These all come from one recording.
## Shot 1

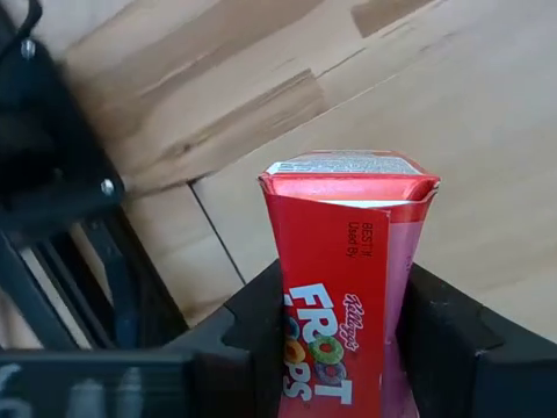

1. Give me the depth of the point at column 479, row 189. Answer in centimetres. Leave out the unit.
21.3
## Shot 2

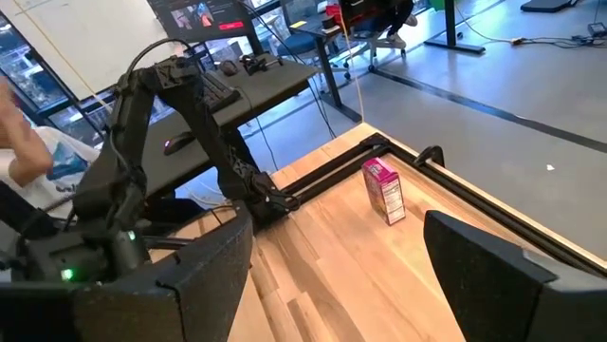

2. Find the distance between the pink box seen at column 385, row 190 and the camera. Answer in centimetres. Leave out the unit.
58.4
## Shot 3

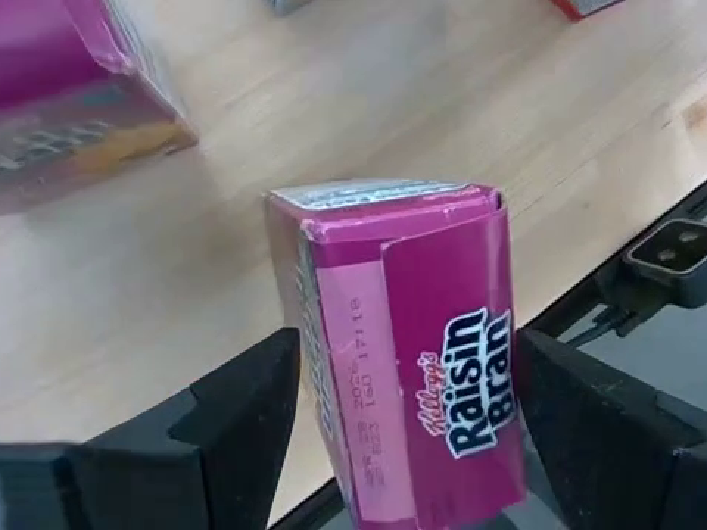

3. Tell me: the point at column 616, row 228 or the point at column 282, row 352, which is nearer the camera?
point at column 282, row 352
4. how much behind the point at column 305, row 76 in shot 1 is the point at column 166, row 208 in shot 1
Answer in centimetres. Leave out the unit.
4.4
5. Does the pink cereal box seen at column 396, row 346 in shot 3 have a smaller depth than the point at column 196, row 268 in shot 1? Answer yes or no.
Yes
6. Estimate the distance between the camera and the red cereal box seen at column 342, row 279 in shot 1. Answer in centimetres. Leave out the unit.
7.8
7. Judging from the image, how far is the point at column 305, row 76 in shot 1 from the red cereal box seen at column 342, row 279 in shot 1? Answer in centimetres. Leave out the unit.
21.2
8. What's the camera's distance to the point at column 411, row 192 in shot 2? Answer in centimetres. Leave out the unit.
69.5
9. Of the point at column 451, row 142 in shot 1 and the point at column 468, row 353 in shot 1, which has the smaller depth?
point at column 468, row 353 in shot 1
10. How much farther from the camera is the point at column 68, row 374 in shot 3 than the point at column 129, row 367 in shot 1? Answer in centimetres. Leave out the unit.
16.6
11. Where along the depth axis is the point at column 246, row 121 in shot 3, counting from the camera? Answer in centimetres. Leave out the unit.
19.9
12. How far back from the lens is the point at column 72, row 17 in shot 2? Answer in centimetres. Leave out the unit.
251.2
